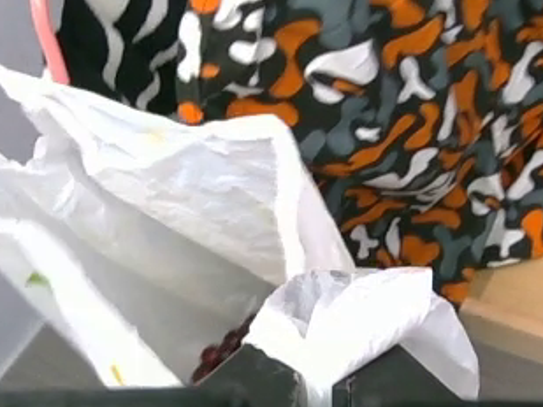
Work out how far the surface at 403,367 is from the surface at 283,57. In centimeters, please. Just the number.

32.4

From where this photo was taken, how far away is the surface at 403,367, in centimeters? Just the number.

9.1

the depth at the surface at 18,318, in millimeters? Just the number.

897

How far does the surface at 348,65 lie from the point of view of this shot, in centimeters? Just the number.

41.4

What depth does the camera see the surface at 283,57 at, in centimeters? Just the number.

39.8

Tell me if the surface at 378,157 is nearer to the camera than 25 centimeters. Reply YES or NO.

NO

